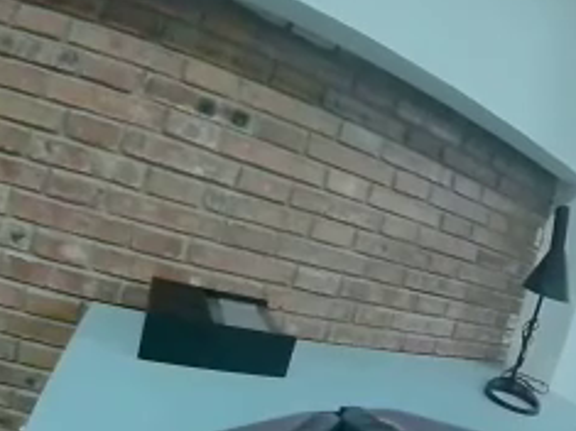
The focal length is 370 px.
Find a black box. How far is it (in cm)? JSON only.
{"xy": [202, 329], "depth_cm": 54.8}
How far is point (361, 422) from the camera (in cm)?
10.1
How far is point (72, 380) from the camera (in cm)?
39.6
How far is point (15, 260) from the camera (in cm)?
58.3
